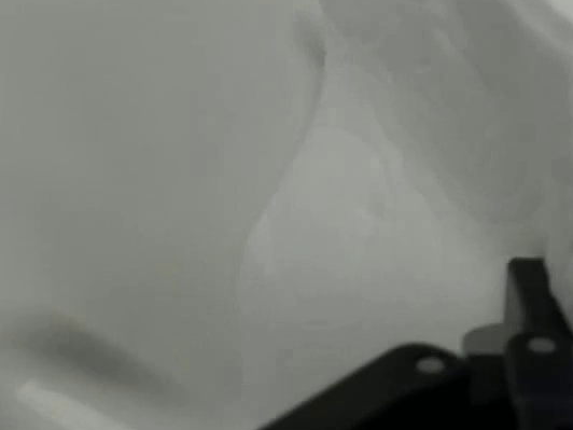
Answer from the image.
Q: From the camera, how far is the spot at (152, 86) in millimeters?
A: approximately 298 millimetres
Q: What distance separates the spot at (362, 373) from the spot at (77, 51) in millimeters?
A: approximately 218 millimetres
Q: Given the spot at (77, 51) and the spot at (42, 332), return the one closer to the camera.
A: the spot at (77, 51)
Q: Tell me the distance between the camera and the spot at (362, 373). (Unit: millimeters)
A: approximately 118 millimetres
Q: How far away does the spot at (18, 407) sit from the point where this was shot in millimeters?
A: approximately 367 millimetres
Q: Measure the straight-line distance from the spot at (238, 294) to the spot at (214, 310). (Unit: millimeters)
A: approximately 14 millimetres
